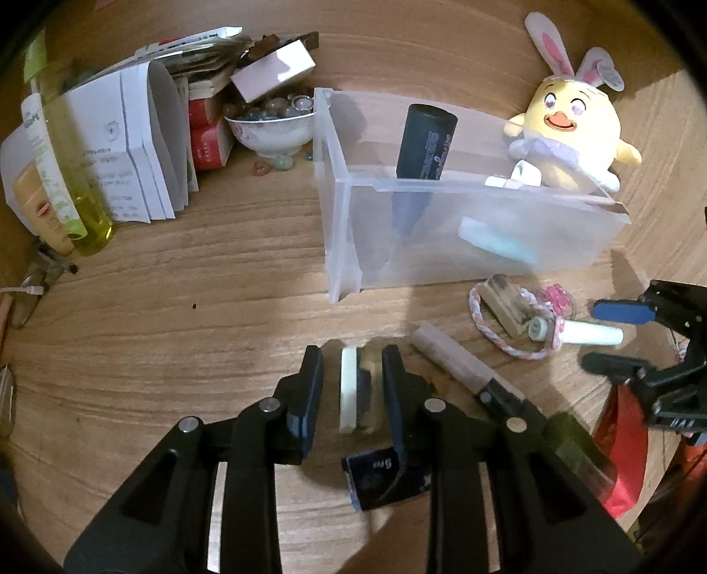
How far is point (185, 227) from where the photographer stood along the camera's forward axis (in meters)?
0.180

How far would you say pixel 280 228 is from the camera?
18.6 cm

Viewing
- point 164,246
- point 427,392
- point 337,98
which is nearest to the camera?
point 427,392

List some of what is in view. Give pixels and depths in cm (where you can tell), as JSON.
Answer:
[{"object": "small white-and-dark slab", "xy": [356, 388], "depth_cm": 11.3}, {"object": "clear bin", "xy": [441, 233]}]

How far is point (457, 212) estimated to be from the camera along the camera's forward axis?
0.114 meters

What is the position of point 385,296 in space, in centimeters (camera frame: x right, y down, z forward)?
(1.9, 0.6, 15.9)

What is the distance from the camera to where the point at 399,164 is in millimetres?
139

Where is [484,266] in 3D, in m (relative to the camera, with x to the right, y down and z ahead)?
(0.085, -0.012, 0.160)

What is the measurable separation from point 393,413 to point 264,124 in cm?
23.0

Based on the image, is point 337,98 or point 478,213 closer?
point 478,213

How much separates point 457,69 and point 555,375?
0.365 meters

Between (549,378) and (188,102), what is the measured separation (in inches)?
13.07

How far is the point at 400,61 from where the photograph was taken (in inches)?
9.57

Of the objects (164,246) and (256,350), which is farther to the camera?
(164,246)

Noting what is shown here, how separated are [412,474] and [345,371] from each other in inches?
2.22

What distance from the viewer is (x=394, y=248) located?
5.10 inches

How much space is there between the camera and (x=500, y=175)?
28.1 centimetres

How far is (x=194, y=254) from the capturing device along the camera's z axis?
16.5 cm
